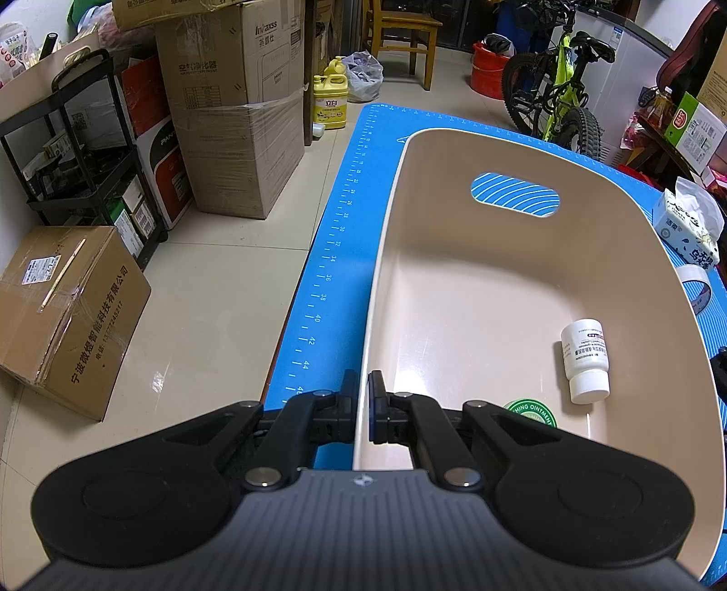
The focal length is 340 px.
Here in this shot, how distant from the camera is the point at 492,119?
1535 mm

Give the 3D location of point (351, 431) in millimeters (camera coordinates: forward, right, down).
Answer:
(98, -4, 41)

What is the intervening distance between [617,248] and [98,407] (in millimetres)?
921

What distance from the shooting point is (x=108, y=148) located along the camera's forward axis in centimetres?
62.2

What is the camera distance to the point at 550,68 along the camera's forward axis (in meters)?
1.01

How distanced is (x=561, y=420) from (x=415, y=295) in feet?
0.51

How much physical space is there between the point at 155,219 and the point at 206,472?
99.9 cm

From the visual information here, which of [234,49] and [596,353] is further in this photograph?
[234,49]

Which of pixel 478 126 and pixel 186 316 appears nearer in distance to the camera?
pixel 478 126

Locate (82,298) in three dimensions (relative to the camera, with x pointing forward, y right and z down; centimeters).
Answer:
(50.4, -57.0, 0.2)

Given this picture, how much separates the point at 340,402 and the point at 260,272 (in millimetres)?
789

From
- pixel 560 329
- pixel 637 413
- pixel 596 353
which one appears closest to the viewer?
pixel 637 413

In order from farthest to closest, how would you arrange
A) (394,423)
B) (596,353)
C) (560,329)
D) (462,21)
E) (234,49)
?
(462,21), (234,49), (560,329), (596,353), (394,423)

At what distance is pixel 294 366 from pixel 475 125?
464 millimetres

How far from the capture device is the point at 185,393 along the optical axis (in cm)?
64.3

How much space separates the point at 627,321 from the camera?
0.21 metres

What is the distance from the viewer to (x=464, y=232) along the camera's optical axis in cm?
27.9

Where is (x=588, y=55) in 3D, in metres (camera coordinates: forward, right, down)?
(0.575, 0.593, -0.644)

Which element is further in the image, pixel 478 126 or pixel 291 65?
pixel 291 65

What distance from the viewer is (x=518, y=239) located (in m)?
0.28

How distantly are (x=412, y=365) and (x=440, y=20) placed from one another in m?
3.19

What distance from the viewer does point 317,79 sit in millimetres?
1133

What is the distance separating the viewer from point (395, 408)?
10.2cm
